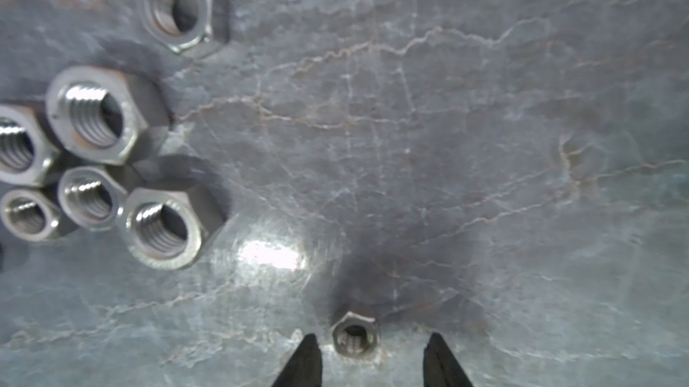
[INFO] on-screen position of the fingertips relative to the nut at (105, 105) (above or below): below
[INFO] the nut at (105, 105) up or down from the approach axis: up
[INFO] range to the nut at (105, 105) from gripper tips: 10.9 centimeters
